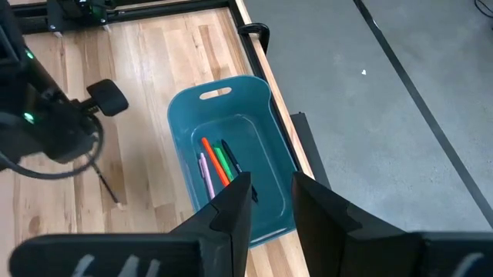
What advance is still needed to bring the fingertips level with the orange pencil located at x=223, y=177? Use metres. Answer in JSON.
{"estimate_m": 0.343}
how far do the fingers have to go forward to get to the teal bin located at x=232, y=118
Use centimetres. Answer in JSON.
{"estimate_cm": 43.1}
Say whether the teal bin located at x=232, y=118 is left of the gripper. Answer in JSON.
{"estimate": true}
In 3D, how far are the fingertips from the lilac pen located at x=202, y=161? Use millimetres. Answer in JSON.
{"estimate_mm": 411}
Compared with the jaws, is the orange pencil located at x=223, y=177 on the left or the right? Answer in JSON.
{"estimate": "left"}
